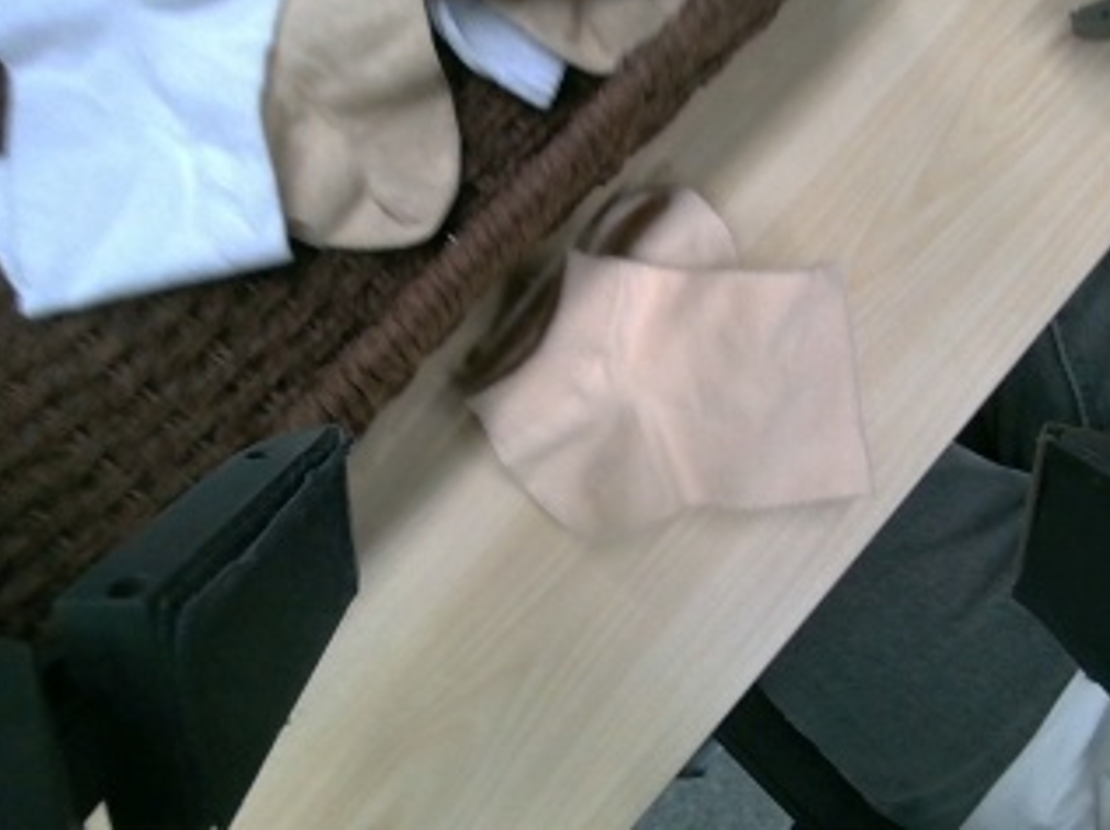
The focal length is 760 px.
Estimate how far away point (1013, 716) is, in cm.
36.1
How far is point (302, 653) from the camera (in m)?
0.084
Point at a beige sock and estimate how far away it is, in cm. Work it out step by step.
Position in the image: (358, 110)
Edges: (267, 119), (453, 119)
Size in the image = 453 - 267 = 186 px
Real size ≈ 5.6 cm
Depth = focal length · real size / size in the image = 760 · 5.6 / 186 = 22.9 cm
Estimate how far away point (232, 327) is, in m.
0.246
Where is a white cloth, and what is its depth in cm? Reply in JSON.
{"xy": [120, 204], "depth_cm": 22.8}
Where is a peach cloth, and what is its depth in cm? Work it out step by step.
Position in the image: (674, 407)
Edges: (492, 386), (849, 330)
Size in the image = √((849 - 492)² + (386 - 330)²) = 361 px
Real size ≈ 11.8 cm
Depth = focal length · real size / size in the image = 760 · 11.8 / 361 = 24.8 cm
